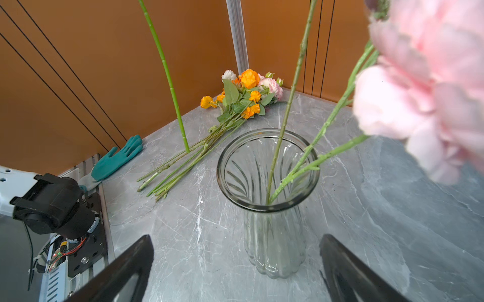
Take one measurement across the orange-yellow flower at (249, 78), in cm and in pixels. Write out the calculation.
Real size: about 5.8 cm
Edges: (245, 71), (255, 86)
Size in pixels = sqrt((255 - 245)^2 + (86 - 71)^2) = 18 px
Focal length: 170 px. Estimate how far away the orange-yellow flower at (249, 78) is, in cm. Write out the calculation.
Depth = focal length * real size / size in pixels = 170 * 5.8 / 18 = 54.8 cm
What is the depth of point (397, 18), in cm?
6.1
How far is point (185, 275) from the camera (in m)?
0.305
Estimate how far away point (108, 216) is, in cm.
42.7
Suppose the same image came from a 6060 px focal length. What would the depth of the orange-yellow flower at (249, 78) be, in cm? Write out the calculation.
Depth = focal length * real size / size in pixels = 6060 * 5.8 / 18 = 1952.7 cm
